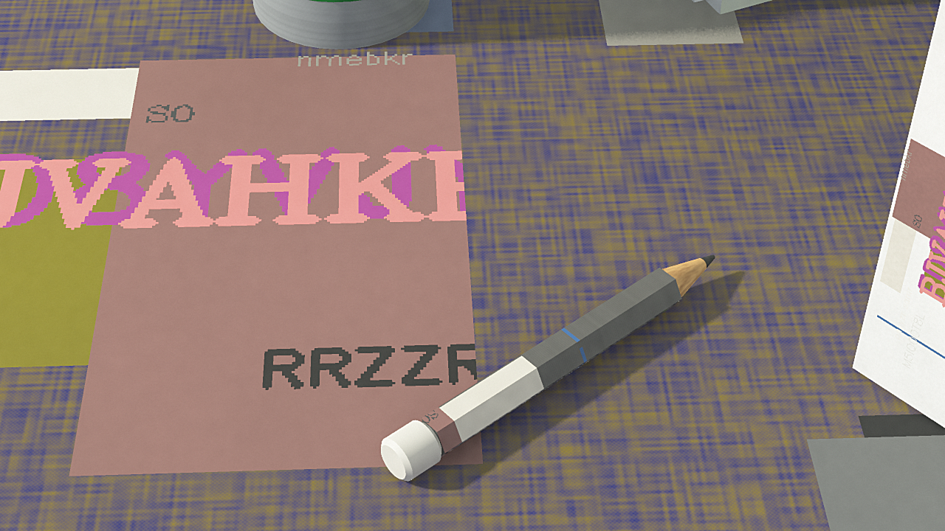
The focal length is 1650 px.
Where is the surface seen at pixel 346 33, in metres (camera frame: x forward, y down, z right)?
(0.438, -0.062, -0.034)

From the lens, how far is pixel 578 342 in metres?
0.349

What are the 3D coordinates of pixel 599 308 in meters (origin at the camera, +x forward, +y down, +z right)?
(0.356, 0.009, 0.028)

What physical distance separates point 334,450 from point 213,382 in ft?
0.108

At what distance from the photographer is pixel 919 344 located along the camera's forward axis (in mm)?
337

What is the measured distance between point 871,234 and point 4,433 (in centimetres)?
20.1

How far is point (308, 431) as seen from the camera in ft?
1.121

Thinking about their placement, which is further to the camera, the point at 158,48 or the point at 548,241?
the point at 158,48

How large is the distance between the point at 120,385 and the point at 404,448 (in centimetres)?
6.7

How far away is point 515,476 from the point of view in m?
0.333

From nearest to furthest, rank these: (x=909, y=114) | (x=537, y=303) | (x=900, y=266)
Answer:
(x=900, y=266)
(x=537, y=303)
(x=909, y=114)

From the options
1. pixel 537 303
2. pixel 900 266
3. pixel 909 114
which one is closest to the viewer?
pixel 900 266

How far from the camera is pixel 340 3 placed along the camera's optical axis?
1.417 ft

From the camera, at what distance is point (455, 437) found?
332 millimetres

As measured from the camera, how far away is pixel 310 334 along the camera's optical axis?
1.189 feet

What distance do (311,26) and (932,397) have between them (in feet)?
0.628

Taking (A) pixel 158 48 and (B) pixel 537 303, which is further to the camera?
(A) pixel 158 48

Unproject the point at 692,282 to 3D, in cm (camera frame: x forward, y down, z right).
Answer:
(36.8, 0.4, 4.9)

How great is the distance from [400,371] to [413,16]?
13.0cm

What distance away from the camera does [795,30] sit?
45.0 cm

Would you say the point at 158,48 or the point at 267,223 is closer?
the point at 267,223

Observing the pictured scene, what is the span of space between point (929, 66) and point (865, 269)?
3.45 inches

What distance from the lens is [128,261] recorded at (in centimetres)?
37.9
